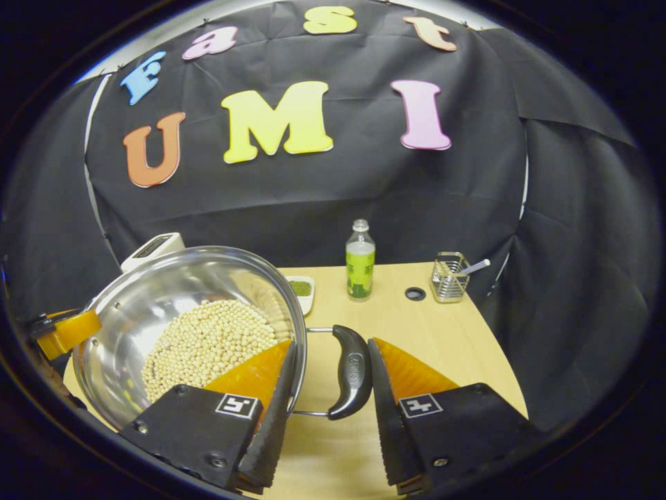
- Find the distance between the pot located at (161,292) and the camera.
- 21.8 centimetres from the camera.
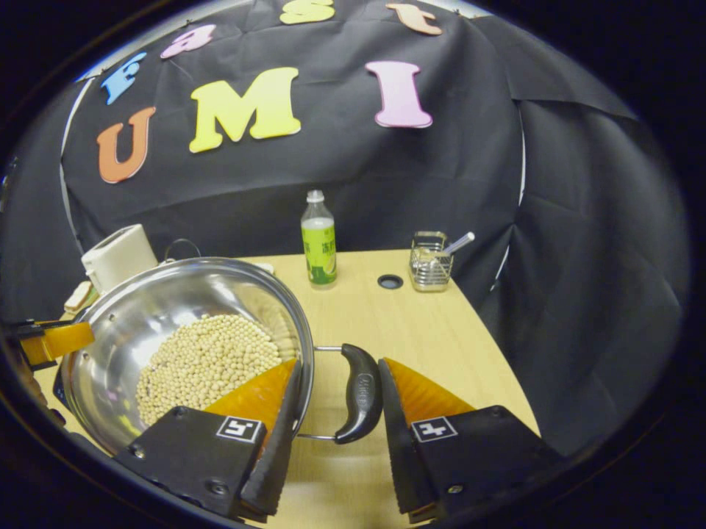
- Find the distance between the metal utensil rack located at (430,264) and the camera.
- 44.1 centimetres from the camera.
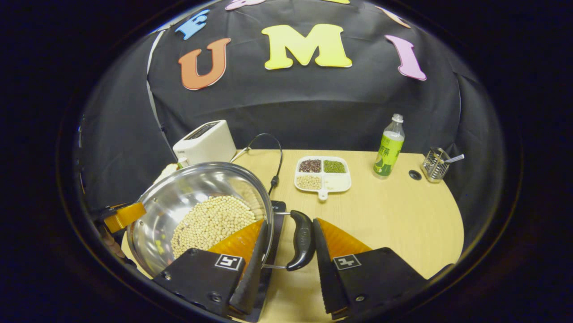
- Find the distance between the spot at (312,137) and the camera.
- 62.8 centimetres from the camera.
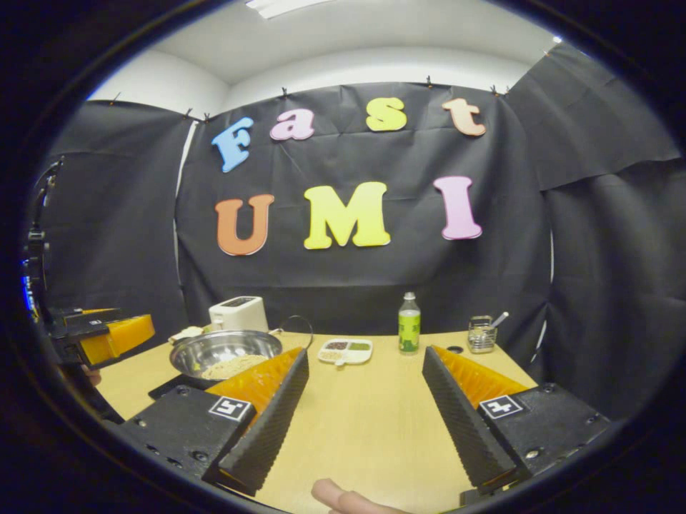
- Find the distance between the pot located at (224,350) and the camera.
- 51.5 centimetres from the camera.
